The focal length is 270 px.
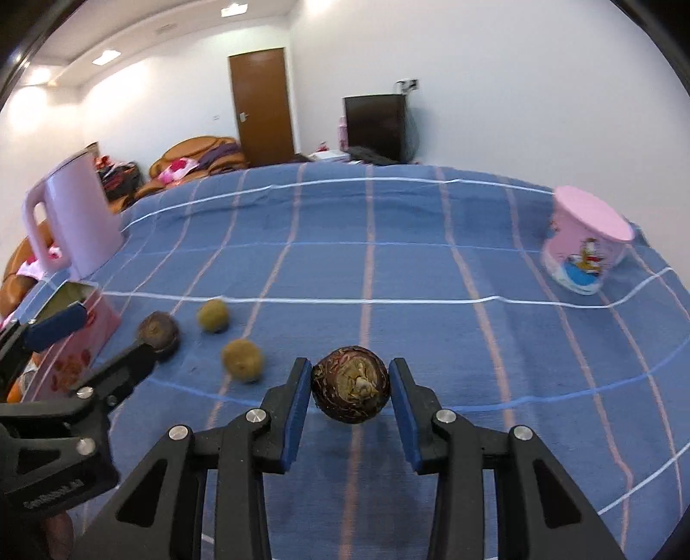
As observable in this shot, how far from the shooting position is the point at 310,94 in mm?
2609

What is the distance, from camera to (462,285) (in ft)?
0.70

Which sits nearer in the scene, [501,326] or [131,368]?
[131,368]

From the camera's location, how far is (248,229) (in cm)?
30.5

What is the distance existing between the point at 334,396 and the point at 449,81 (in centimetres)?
147.2

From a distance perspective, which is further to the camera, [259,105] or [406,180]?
[259,105]

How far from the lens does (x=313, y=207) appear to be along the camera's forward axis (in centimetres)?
30.4

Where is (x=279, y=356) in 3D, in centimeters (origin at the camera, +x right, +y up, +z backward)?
(-4.6, -4.1, -17.3)

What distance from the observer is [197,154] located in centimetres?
277.5

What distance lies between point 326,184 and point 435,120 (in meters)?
1.28

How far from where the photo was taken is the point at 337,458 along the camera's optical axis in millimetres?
119

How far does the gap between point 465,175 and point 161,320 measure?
36.2cm

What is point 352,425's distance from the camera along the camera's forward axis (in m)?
0.13

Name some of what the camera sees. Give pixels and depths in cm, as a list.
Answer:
- dark fruit (350, 384): 10.7 cm

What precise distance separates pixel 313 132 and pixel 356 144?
5.517ft

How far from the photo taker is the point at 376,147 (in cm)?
154.6

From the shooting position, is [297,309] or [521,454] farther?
[297,309]

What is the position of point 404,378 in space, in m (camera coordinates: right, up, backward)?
(0.022, -0.032, -0.100)
